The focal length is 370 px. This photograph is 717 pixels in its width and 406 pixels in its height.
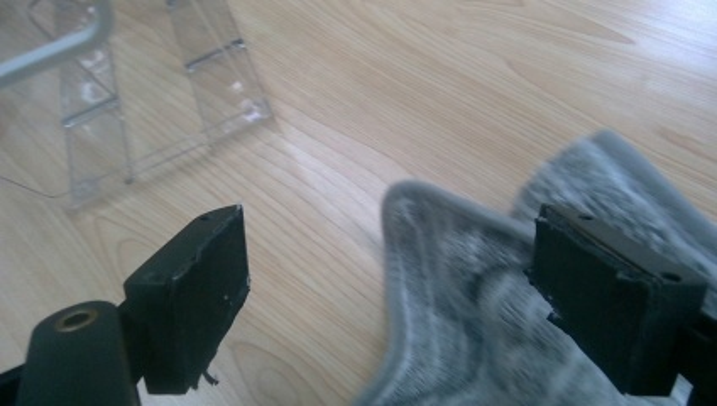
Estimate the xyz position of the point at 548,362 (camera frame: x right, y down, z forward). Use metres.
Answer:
(0.080, 0.068, 0.154)

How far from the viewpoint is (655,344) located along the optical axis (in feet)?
0.207

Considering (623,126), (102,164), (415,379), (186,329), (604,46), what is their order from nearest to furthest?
(186,329) < (415,379) < (623,126) < (604,46) < (102,164)

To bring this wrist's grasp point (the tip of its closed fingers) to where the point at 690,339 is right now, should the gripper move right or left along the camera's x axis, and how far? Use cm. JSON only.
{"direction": "right", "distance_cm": 4.6}

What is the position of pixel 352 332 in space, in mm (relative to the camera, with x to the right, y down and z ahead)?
(-3, 64, 181)

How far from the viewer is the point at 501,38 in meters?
0.240

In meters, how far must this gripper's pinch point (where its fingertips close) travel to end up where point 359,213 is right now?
0.094

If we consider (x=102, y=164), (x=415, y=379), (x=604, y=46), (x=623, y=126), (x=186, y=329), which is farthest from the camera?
(x=102, y=164)

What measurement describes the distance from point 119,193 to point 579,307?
0.256 meters

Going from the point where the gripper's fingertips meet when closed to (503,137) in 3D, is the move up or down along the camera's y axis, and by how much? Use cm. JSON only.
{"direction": "up", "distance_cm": 4.4}

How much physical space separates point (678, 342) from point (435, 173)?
5.99 inches

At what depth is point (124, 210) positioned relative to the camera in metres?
0.229

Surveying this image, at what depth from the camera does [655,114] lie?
0.204 m

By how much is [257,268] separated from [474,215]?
11.8 cm

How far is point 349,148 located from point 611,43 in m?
0.176

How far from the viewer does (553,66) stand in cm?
22.6

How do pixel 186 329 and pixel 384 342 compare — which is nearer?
pixel 186 329

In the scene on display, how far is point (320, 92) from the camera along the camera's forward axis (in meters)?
0.244

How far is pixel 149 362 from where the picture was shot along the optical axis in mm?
64

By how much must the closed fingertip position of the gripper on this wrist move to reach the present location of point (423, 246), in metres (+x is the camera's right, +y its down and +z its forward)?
(0.024, 0.015, 0.072)

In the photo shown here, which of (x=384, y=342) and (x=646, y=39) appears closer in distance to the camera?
(x=384, y=342)

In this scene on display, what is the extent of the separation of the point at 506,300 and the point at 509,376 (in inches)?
1.25

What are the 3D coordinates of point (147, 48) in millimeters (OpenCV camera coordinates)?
(-165, -121, 286)

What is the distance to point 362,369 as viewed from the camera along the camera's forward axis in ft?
0.571

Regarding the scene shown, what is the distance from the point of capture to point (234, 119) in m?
0.245

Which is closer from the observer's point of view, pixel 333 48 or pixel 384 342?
pixel 384 342

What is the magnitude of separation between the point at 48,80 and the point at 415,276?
322 mm
